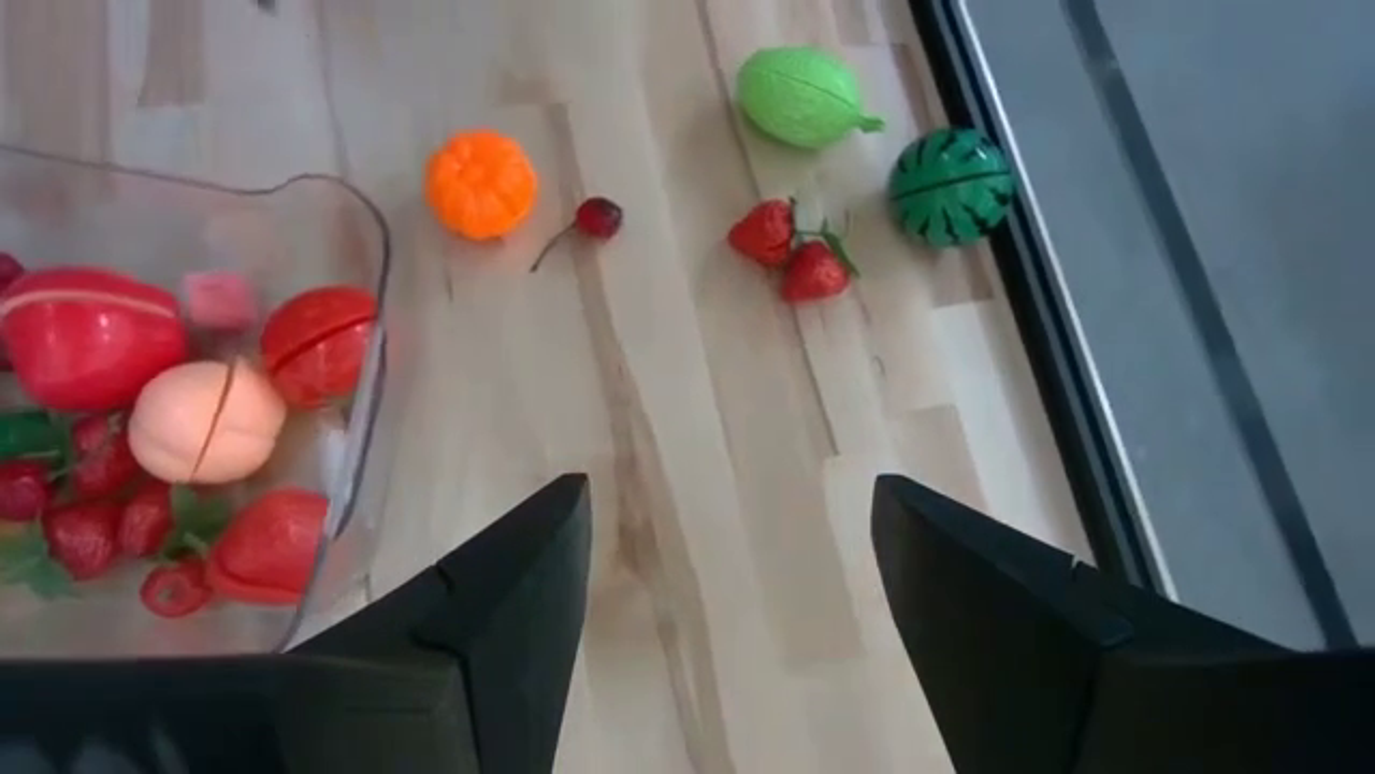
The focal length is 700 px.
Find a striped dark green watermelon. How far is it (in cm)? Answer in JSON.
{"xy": [952, 185], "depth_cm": 35.1}
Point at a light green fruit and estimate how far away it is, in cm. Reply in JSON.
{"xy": [795, 84], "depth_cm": 36.1}
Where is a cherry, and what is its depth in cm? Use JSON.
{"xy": [598, 213], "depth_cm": 35.2}
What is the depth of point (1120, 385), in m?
1.473
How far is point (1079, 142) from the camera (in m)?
1.626
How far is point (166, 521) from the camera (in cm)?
27.4
